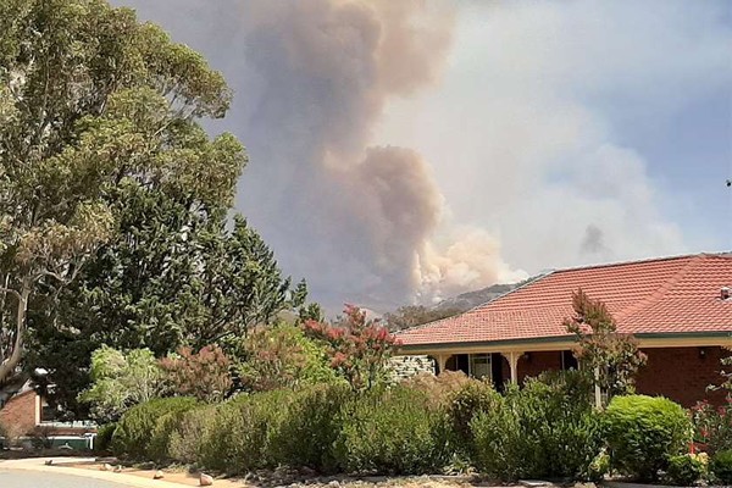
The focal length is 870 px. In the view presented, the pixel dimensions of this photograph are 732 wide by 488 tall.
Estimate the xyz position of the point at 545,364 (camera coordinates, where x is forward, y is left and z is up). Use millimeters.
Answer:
(25000, -5187, -3464)

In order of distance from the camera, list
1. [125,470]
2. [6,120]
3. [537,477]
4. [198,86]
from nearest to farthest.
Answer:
[537,477] < [125,470] < [6,120] < [198,86]

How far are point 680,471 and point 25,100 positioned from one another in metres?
25.2

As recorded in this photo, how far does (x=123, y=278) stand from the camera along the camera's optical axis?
29.8 metres

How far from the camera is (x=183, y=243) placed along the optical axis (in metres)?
30.7

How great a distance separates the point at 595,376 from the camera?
1412cm

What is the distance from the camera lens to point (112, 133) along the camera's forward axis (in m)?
28.1

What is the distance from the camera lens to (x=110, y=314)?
29.4 meters

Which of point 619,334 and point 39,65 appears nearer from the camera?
point 619,334

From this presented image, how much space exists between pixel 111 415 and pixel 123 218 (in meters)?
6.95

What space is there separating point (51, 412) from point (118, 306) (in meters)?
11.1

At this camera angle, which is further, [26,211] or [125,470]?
[26,211]

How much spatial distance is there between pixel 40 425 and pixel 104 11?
65.8 ft

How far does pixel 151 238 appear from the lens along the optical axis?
2984 cm

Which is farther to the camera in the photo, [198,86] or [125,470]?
[198,86]

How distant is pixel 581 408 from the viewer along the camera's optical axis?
1370cm

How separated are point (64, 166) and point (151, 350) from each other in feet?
21.8

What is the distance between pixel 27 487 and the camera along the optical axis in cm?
1750

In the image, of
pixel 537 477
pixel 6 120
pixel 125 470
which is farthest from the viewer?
pixel 6 120

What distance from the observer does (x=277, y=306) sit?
31734 millimetres

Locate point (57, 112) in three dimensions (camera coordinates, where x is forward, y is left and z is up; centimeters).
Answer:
(3092, 1098, 468)

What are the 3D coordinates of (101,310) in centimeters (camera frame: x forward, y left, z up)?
(2941, 896, -225)

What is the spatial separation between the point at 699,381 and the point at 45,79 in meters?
23.0
